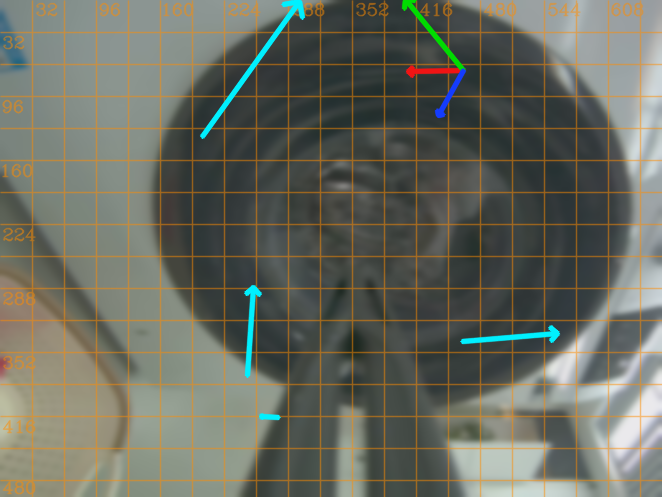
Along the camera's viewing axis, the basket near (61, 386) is 408 millimetres out.
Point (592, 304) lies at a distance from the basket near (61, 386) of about 619 millimetres.
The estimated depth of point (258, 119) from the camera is 311 millimetres.
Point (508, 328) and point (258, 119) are 364 millimetres apart.
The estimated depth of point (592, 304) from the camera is 328 millimetres.
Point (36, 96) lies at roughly 351 millimetres from the camera.
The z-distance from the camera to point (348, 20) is 259 millimetres.
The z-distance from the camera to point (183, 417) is 803 millimetres.
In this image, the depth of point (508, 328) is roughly 395 millimetres.
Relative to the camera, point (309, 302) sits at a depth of 481 millimetres.
